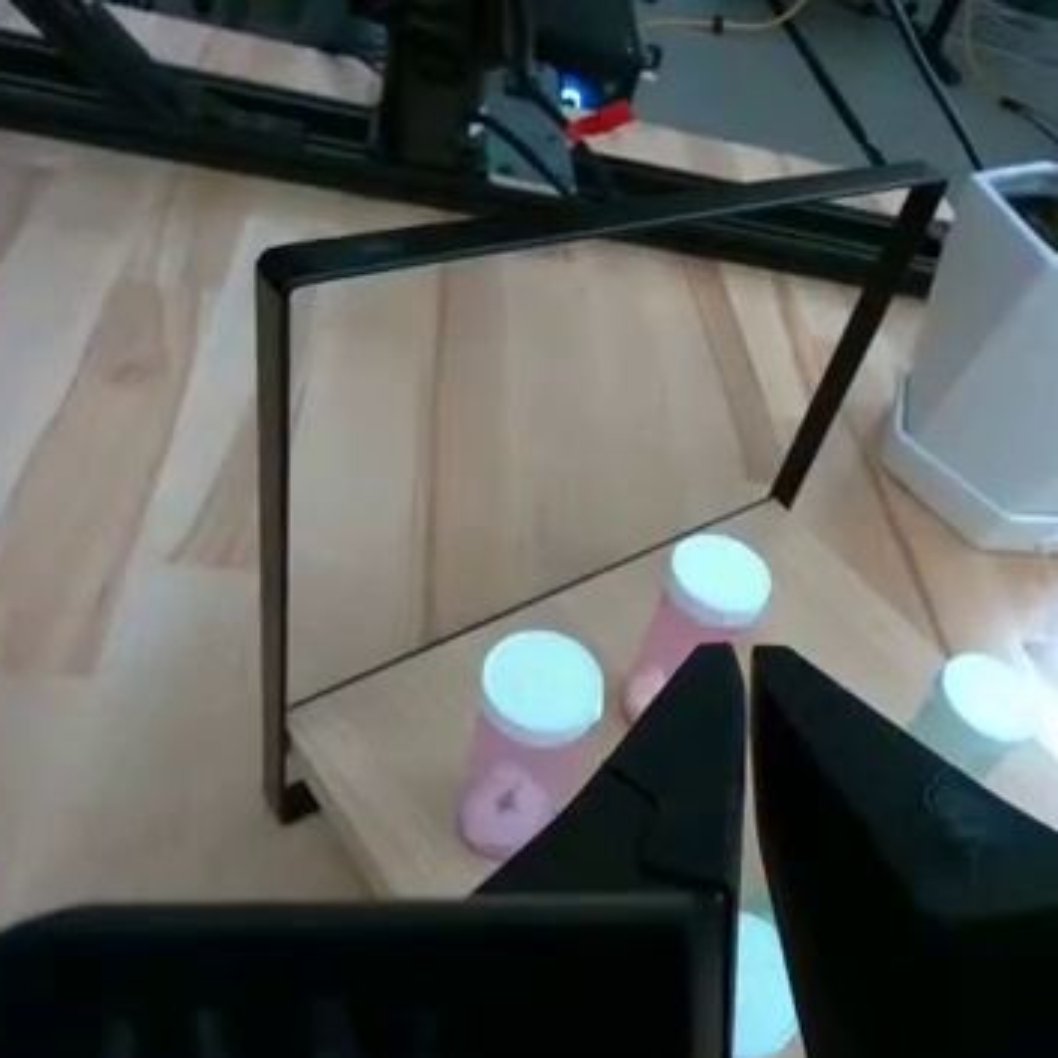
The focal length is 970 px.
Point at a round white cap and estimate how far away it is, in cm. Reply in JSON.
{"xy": [984, 688], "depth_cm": 24.1}
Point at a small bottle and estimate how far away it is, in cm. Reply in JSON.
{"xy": [539, 712], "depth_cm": 20.3}
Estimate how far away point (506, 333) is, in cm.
47.8
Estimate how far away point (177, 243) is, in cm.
45.7
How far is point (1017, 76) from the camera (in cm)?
427.1
